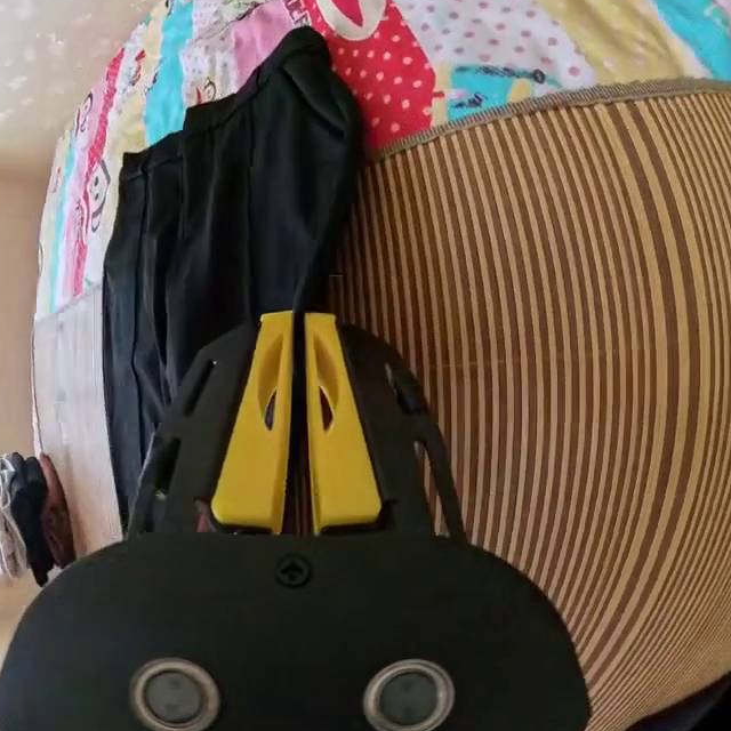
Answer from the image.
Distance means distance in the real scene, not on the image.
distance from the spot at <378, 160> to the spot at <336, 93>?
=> 6.0 cm
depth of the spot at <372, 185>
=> 17.9 cm
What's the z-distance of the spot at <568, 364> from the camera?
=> 14.1 cm
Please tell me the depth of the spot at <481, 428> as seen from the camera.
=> 16.4 cm
